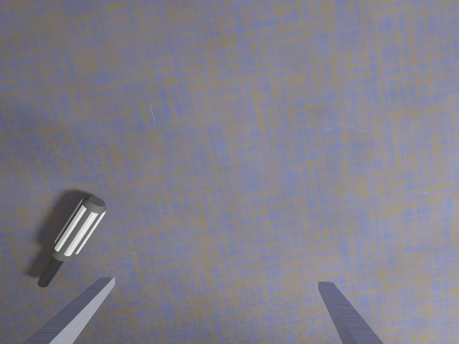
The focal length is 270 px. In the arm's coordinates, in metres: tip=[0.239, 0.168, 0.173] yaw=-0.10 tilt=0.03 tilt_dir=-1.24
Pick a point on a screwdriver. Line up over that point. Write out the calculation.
Screwdriver: at (74, 236)
Where the gripper would land: (224, 208)
Error right in the picture: about -0.124 m
Error up in the picture: about -0.018 m
Picture right, in the arm's axes = (cos(yaw), sin(yaw)) = (cos(-0.10), sin(-0.10)) = (0.995, -0.100)
Picture up, in the arm's axes = (-sin(yaw), cos(yaw)) = (0.100, 0.995)
Move = error right * picture right + error up * picture up = -0.124 * (0.995, -0.100) + (-0.018) * (0.100, 0.995) = (-0.125, -0.006) m
New position = tip + move = (0.239, 0.168) + (-0.125, -0.006) = (0.114, 0.162) m
Length of the move = sqrt((-0.125)^2 + (-0.006)^2) = 0.125 m
Already lined up (within 0.02 m)? 0.125 >= 0.02, so no
